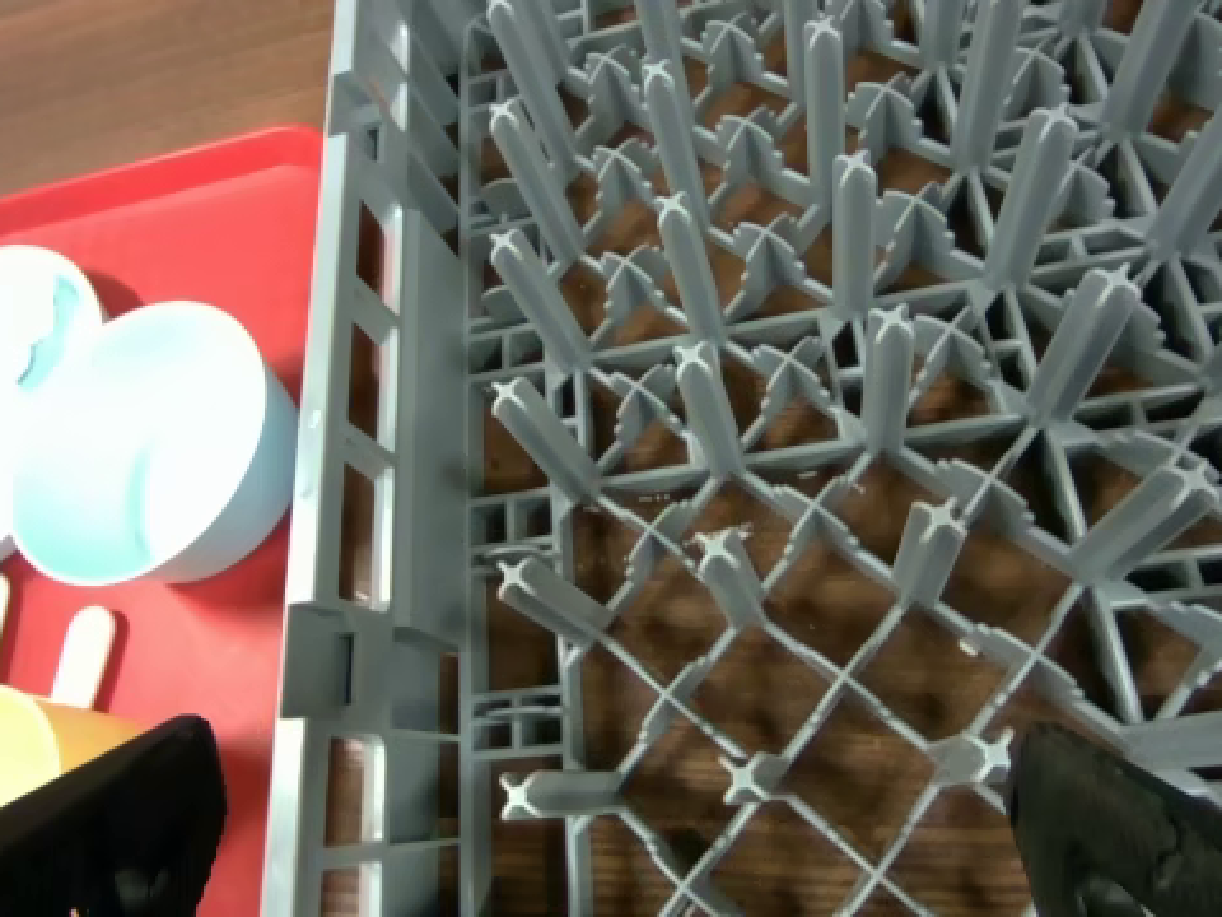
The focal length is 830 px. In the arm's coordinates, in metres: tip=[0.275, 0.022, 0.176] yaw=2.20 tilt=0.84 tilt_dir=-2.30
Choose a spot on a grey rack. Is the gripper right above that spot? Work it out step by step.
Grey rack: pixel (1151, 263)
Where the gripper would land: (746, 781)
Gap right in the image ≈ 0.145 m
Gap up in the image ≈ 0.164 m
Image right, in the arm's axes = (cos(yaw), sin(yaw)) = (cos(2.20), sin(2.20)) = (-0.589, 0.808)
Image up, in the arm's axes = (-sin(yaw), cos(yaw)) = (-0.808, -0.589)
Move = gap right × image right + gap up × image up = 0.145 × (-0.589, 0.808) + 0.164 × (-0.808, -0.589) = (-0.218, 0.021) m
New position = tip + move = (0.275, 0.022) + (-0.218, 0.021) = (0.057, 0.043) m
Length of the move = √((-0.218)² + 0.021²) = 0.219 m
Lined up (within 0.02 m)? 0.219 ≥ 0.02, so no
